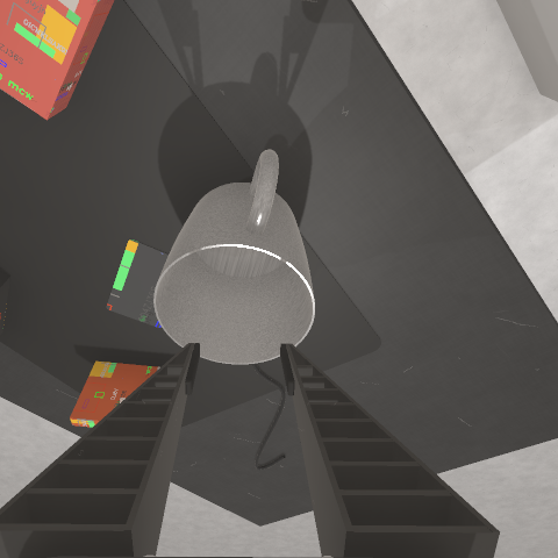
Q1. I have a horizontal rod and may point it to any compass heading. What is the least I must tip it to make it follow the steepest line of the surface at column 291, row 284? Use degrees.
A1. Approximately 85 deg

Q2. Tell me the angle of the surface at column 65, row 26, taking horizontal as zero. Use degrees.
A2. Approximately 0 deg

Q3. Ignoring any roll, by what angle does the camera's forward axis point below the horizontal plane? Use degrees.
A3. Approximately 52 deg

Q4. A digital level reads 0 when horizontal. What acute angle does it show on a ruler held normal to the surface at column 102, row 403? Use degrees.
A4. Approximately 0 deg

